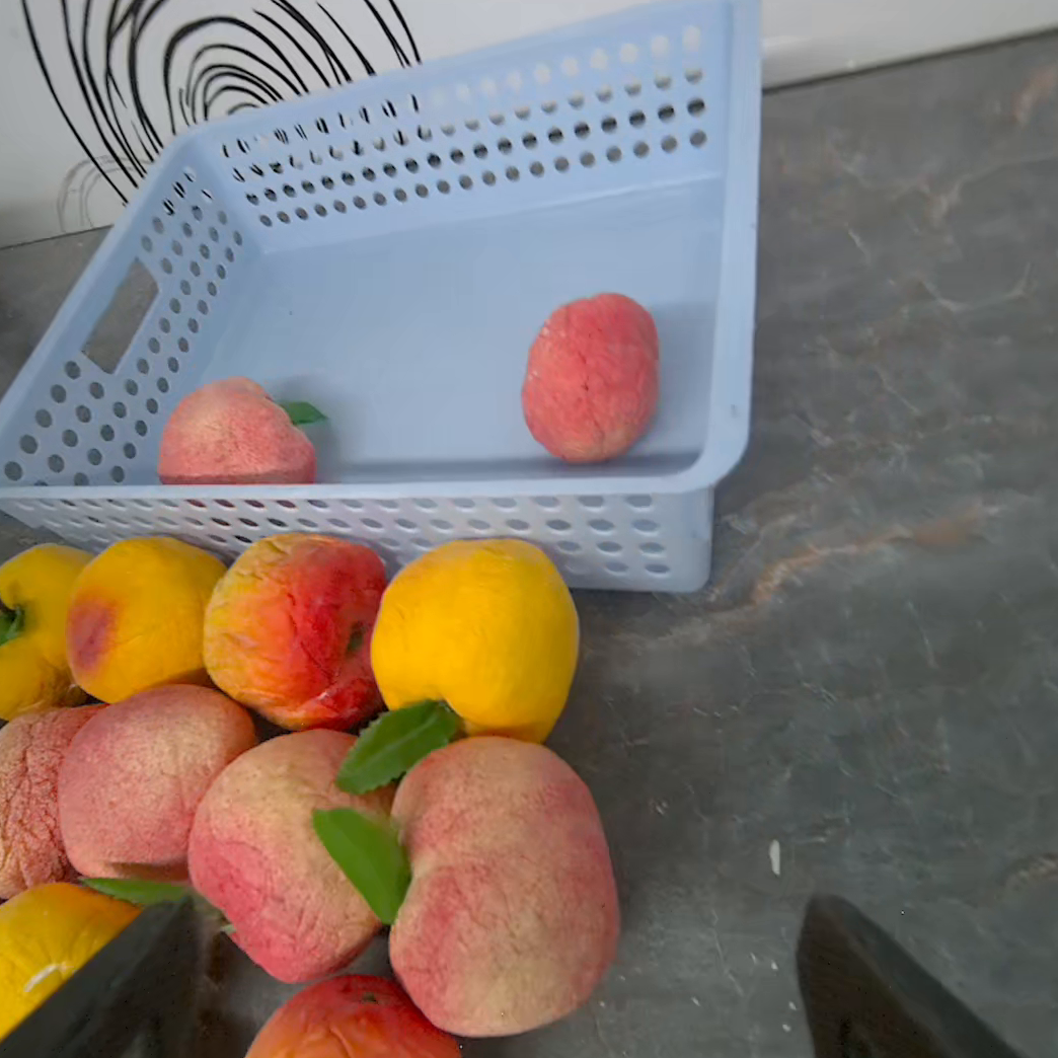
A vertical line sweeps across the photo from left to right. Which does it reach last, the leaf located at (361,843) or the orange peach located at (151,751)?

the leaf

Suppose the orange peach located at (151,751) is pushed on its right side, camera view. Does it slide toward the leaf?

no

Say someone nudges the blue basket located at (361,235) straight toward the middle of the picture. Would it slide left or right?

right

